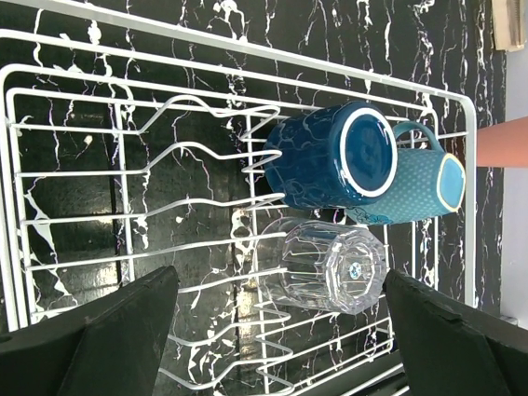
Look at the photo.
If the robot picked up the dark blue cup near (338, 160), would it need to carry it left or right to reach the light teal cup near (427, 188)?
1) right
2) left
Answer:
1
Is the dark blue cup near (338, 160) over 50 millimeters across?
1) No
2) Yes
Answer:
2
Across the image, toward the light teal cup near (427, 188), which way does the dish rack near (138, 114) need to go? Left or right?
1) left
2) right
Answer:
2
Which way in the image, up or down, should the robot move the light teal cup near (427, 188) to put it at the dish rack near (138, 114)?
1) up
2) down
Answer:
1
